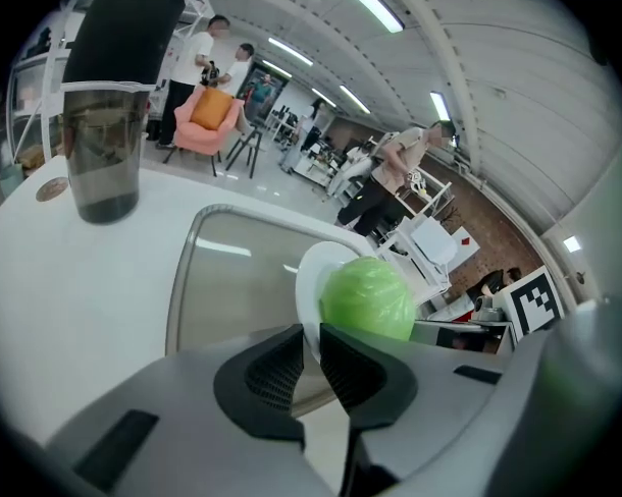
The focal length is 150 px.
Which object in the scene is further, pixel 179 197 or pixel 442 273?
pixel 442 273

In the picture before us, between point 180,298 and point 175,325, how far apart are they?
0.080 ft

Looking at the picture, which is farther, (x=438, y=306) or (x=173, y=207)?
(x=438, y=306)

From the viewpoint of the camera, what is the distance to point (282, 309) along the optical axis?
16.8 cm

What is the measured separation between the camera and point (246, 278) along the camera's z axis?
16.6 centimetres

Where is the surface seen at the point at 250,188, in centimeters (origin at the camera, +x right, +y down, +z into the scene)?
(-73.2, -72.0, 172.4)

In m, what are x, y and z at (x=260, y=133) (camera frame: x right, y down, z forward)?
(-0.595, -1.350, 1.519)

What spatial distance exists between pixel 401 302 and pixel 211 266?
0.592ft

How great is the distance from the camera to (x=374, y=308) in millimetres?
101

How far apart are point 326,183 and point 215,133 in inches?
106.38

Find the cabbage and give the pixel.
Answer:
(366, 299)

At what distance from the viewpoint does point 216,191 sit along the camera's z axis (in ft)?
0.753

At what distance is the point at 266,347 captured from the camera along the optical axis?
70mm

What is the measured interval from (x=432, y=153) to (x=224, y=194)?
461.9 centimetres

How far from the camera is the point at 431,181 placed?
2.615 meters

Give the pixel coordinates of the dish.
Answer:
(310, 279)

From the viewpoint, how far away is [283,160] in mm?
2889

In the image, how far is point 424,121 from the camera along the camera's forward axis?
2392mm

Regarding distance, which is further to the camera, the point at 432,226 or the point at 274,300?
the point at 432,226
